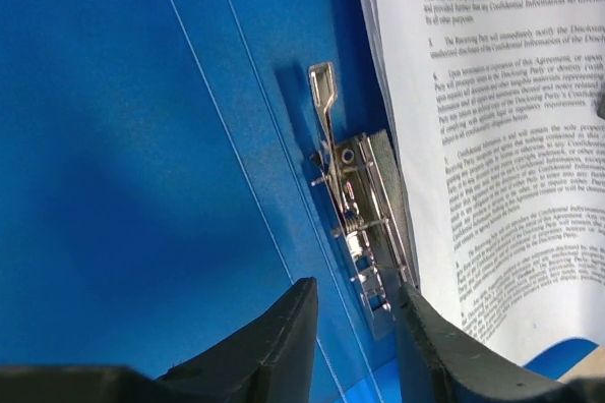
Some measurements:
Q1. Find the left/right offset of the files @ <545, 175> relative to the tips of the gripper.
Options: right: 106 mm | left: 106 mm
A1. right: 106 mm

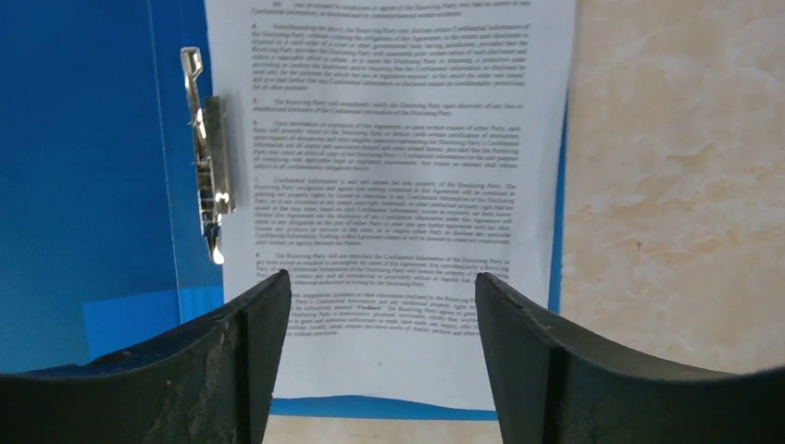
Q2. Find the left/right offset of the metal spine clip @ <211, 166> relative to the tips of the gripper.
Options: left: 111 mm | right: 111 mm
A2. left: 111 mm

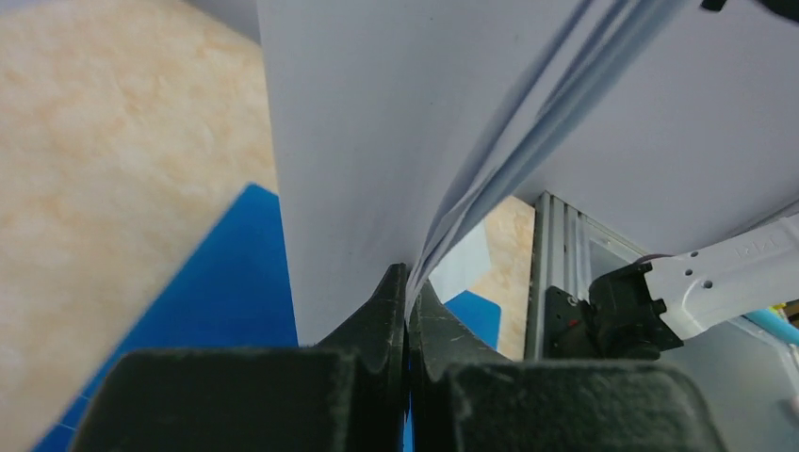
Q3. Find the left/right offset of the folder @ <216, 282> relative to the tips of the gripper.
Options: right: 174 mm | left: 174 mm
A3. left: 174 mm

